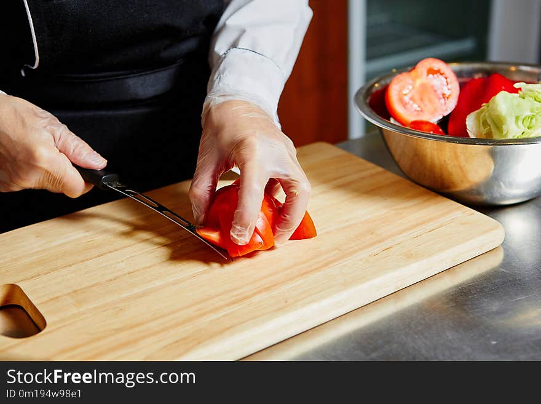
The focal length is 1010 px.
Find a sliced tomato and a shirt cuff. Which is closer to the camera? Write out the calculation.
Sliced tomato: pixel (262, 224), depth ≈ 83.6 cm
Shirt cuff: pixel (246, 80), depth ≈ 92.3 cm
Comparison: 83.6 < 92.3
Answer: sliced tomato
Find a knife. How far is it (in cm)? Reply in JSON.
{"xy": [142, 198], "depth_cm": 93.0}
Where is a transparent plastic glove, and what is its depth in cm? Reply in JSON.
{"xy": [254, 164], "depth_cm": 83.1}
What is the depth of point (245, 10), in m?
0.959
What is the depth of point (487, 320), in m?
0.777
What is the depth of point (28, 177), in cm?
87.9
